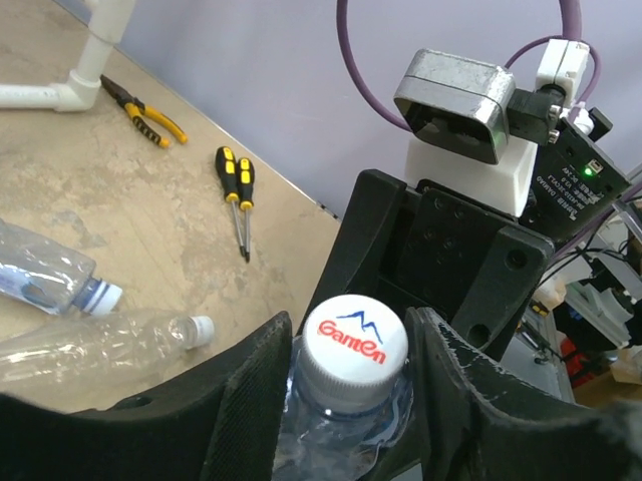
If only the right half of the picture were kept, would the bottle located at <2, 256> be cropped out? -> Yes.
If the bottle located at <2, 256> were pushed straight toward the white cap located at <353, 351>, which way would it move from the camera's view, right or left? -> Right.
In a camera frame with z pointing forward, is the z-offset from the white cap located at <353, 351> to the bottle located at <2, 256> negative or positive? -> Positive.
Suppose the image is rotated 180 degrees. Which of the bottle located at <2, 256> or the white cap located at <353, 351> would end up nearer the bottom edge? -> The bottle.
